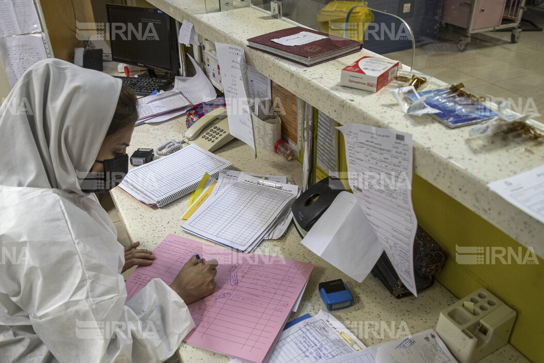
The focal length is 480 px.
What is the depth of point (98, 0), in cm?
246.6
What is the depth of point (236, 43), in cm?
106.2
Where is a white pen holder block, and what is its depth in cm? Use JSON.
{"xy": [475, 326], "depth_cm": 79.5}
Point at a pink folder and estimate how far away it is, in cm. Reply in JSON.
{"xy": [233, 297], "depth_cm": 93.7}
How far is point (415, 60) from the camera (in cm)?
86.2
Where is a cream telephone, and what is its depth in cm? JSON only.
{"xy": [203, 133], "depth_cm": 145.9}
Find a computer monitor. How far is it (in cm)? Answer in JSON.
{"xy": [143, 37], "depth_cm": 191.2}
